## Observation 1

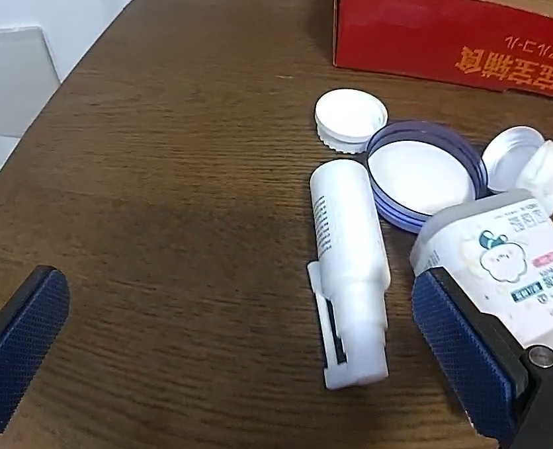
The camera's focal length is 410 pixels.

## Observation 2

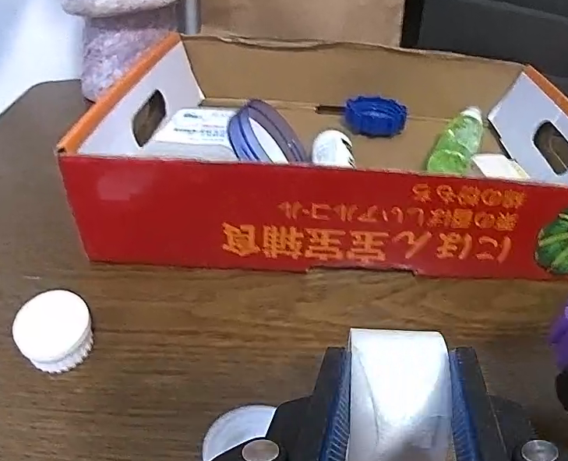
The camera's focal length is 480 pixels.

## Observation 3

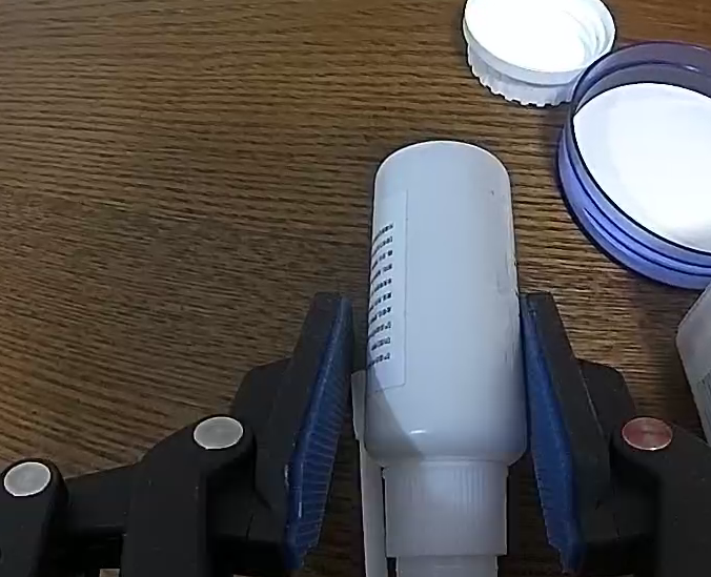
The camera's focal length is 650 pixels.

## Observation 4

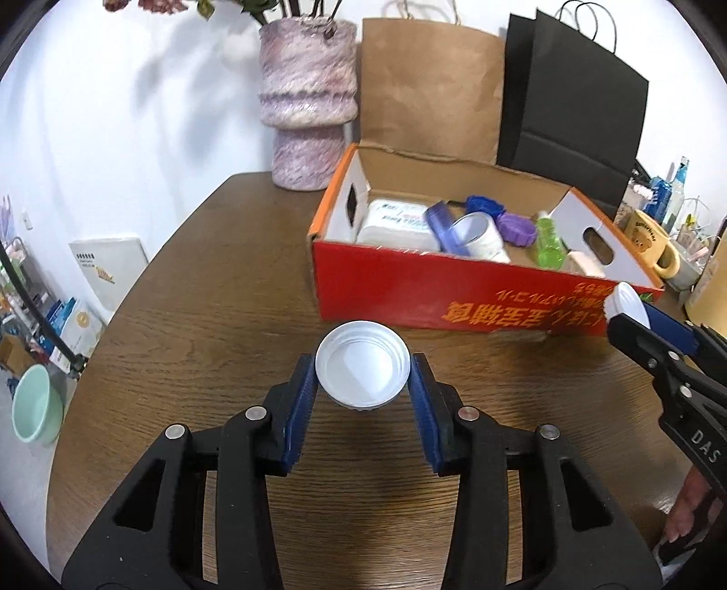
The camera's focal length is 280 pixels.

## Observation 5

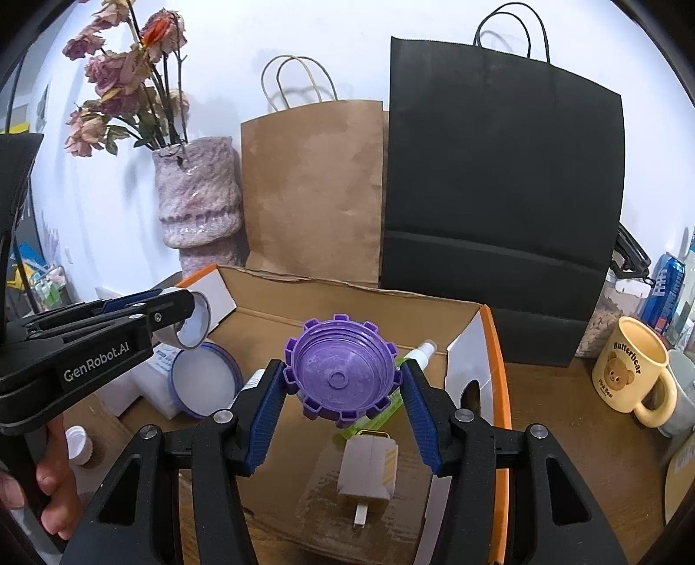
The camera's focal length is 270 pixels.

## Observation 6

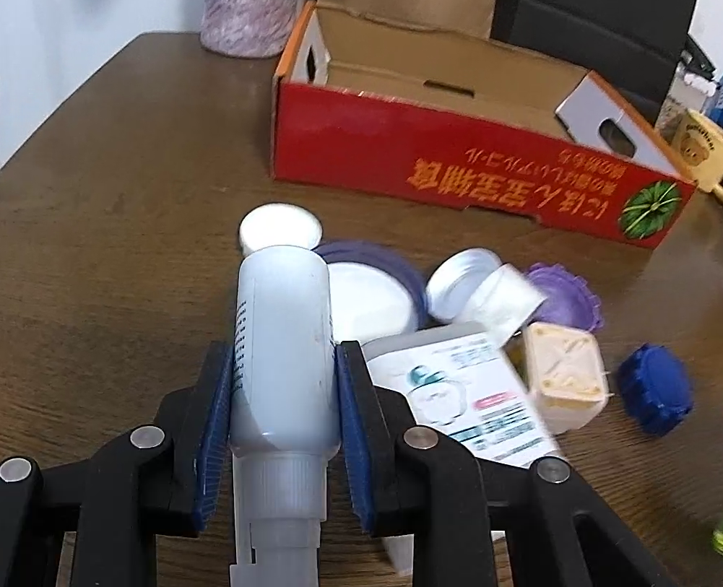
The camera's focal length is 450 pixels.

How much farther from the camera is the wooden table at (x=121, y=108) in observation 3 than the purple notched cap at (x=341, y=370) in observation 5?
5.1 cm.
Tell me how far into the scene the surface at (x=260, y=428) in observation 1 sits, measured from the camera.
14.2 cm.
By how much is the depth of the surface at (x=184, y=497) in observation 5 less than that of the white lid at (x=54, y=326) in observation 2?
8.0 cm.
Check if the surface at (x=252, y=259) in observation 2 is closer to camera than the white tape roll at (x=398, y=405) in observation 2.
No.
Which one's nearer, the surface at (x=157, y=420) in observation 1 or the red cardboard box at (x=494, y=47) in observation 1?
The surface at (x=157, y=420) in observation 1.
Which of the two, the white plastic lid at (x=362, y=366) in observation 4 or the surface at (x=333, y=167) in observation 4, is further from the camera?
The surface at (x=333, y=167) in observation 4.
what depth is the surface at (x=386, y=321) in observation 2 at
23.3 cm.
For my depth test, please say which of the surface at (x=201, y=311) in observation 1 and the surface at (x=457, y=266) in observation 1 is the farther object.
The surface at (x=201, y=311) in observation 1.
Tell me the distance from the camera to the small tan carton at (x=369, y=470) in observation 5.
12.9 cm.
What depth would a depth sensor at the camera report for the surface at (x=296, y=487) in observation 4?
11.5 cm.
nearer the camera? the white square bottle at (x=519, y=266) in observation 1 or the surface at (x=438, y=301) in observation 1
The surface at (x=438, y=301) in observation 1.
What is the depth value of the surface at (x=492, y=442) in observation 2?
7.1 cm.
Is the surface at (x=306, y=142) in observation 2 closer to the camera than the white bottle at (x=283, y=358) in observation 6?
No.
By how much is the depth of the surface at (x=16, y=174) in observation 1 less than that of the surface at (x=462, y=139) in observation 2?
11.9 cm.
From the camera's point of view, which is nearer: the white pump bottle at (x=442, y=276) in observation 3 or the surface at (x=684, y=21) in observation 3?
The white pump bottle at (x=442, y=276) in observation 3.
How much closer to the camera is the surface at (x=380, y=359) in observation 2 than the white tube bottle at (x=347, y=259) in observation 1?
4.1 cm.
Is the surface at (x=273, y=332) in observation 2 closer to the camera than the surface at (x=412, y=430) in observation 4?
No.
